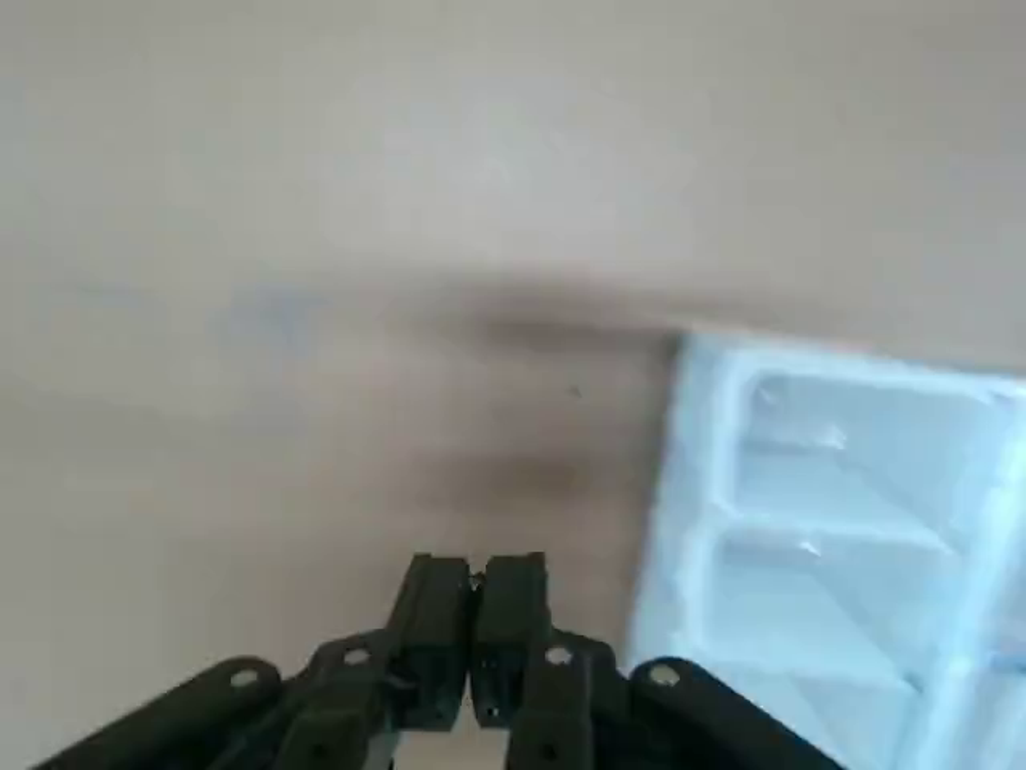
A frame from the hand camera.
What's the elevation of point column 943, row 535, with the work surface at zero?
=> 3.5 in
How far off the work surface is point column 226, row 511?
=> 0.0 in
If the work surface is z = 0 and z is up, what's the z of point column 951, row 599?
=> 3.7 in
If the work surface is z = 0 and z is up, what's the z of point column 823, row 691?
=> 2.1 in
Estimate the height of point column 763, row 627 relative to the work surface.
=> 2.6 in
